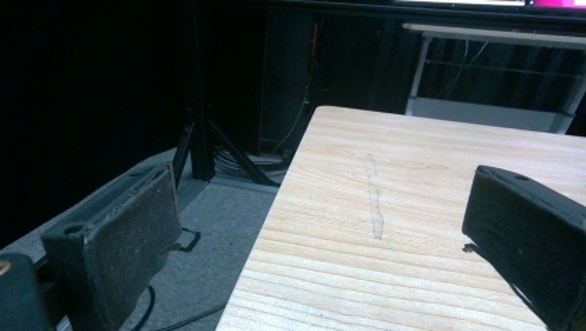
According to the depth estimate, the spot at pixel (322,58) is 107.2 cm from the camera.
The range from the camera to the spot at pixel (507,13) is 71.0 cm.
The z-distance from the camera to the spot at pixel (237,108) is 118.6 cm.
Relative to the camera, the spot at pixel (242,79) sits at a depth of 113.0 cm.
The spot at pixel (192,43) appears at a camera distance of 86.7 cm.
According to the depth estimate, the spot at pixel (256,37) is 105.9 cm from the camera.
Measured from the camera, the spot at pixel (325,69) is 108.9 cm away.
